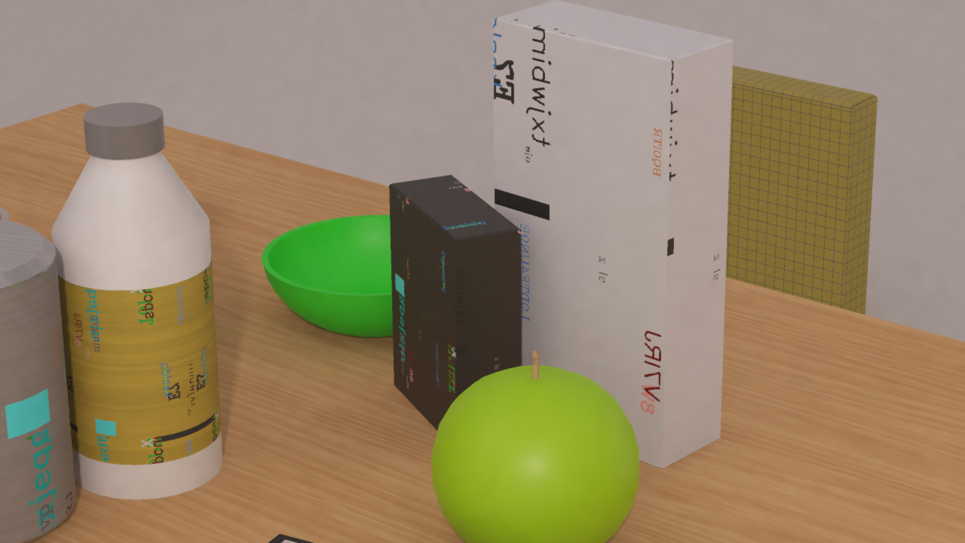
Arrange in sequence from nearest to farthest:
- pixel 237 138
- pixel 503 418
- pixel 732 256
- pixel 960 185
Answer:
pixel 503 418 < pixel 732 256 < pixel 960 185 < pixel 237 138

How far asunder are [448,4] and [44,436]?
11.075ft

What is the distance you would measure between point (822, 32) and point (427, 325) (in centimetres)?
313.2

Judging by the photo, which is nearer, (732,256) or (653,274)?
(653,274)

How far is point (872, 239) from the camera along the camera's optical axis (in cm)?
304.5

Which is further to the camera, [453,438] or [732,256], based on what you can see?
[732,256]

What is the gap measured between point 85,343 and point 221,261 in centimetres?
25.9

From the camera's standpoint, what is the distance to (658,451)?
912 mm

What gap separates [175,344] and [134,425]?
0.036 meters

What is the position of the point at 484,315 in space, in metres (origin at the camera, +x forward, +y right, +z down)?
(0.912, 0.001, 0.018)

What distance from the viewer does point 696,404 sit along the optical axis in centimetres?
92.0

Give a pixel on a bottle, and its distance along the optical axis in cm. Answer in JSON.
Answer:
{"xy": [137, 315], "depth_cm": 86.6}

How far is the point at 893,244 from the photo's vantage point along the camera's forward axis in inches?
119.16

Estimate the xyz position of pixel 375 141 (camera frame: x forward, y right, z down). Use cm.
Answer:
(344.6, -16.1, -19.5)

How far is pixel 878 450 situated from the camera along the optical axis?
36.57 inches

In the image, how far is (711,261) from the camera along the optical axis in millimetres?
903

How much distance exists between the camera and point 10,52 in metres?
3.909

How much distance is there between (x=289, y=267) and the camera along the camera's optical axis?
107.1 cm
